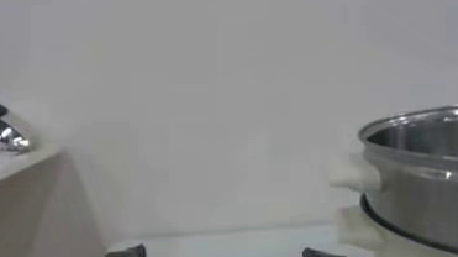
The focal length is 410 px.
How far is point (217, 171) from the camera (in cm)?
76.0
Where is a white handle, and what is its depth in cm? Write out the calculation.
Pixel: (354, 174)
Edge pixels: (330, 172), (379, 172)
Size in pixels = 379 − 330 = 49 px
True size ≈ 4.5 cm
Distance from the camera = focal length × true size ÷ size in pixels = 410 × 4.5 ÷ 49 = 37.7 cm
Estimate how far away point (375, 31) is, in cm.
68.6
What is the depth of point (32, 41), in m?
0.755
